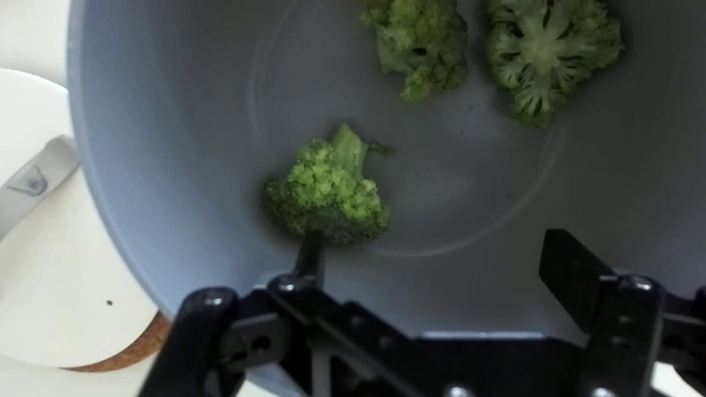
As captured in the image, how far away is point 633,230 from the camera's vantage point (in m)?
0.16

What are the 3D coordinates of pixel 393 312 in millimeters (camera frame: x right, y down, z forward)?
(18, 54, 191)

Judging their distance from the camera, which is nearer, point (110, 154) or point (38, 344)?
point (110, 154)

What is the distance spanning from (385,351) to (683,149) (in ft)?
0.46

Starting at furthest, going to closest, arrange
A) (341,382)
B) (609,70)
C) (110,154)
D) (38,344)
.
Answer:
(38,344) > (609,70) > (110,154) > (341,382)

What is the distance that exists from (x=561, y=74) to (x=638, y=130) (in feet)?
0.13

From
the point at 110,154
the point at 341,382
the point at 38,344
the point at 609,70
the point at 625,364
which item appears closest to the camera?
the point at 625,364

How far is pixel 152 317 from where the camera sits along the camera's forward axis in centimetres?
26.4

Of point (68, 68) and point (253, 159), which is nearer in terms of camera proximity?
point (68, 68)

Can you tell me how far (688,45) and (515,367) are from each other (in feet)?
0.44

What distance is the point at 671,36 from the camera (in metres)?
0.15

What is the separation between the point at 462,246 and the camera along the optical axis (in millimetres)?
227

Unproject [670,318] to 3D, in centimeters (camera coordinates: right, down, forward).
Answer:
(8.6, 3.3, 11.1)

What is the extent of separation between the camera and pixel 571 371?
8.4 cm

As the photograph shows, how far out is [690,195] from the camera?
0.462 feet

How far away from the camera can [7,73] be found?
234mm

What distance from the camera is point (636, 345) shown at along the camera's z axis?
0.08 meters

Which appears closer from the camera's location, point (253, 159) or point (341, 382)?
point (341, 382)

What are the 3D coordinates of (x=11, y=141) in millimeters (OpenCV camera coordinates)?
(-208, -35, 245)

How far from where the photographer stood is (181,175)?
0.16 meters

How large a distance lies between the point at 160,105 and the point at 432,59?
114mm

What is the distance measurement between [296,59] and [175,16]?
0.08 m

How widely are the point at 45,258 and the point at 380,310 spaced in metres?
0.22
